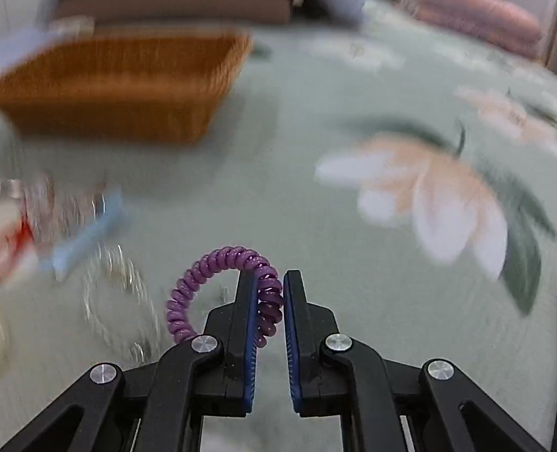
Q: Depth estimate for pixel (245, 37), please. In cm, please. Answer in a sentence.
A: The camera is separated from pixel (245, 37) by 31.5 cm.
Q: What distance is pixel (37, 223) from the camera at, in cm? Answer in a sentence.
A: Pixel (37, 223) appears at a camera distance of 20.0 cm.
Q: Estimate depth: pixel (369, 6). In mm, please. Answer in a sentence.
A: The estimated depth of pixel (369, 6) from the camera is 1072 mm.
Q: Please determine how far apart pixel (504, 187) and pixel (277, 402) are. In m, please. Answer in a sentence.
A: The vector from pixel (504, 187) to pixel (277, 402) has a length of 0.293 m.
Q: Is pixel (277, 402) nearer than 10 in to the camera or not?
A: Yes
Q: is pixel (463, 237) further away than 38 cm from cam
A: No
